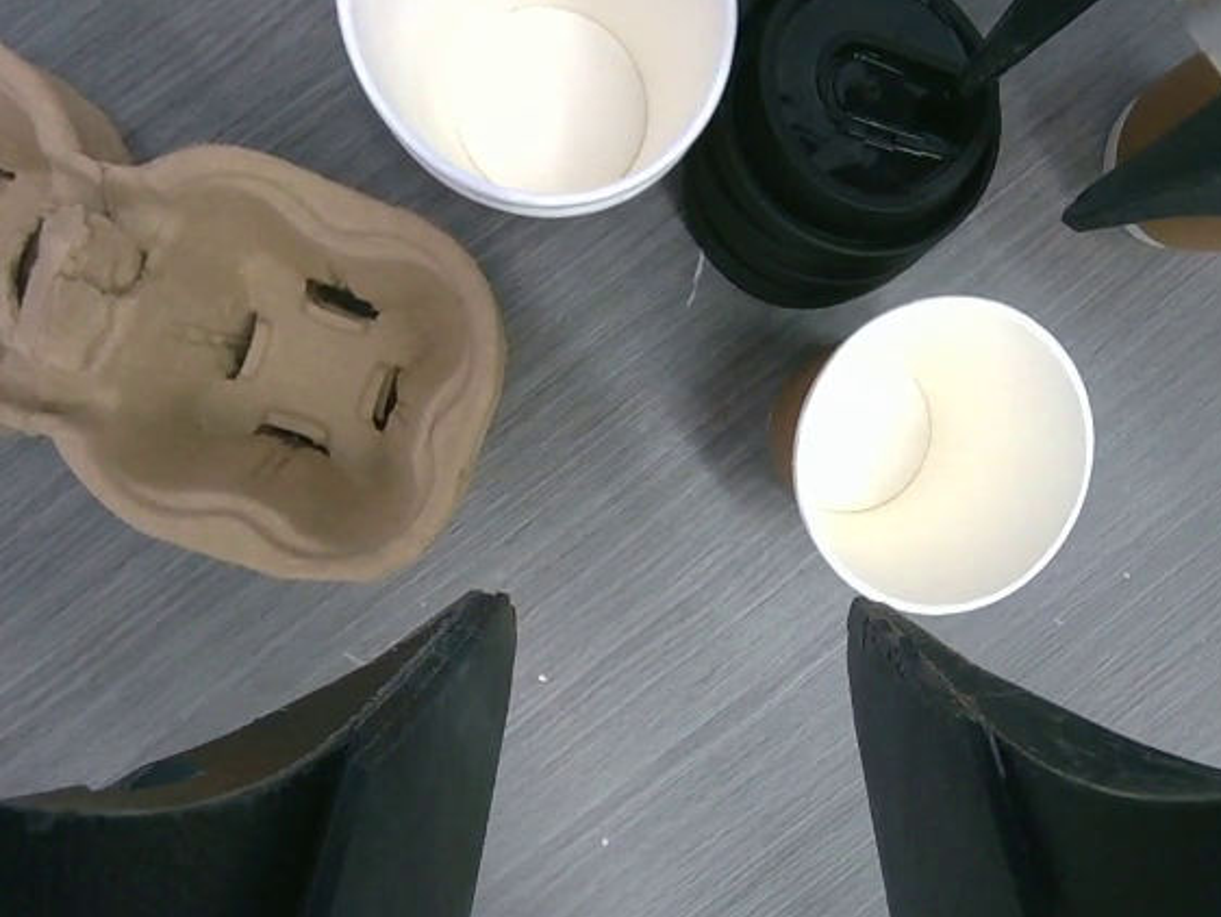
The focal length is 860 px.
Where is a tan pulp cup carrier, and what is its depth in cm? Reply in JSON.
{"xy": [257, 357], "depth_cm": 25.6}
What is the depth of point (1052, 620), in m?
0.349
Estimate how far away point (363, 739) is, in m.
0.083
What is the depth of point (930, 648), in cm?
11.4
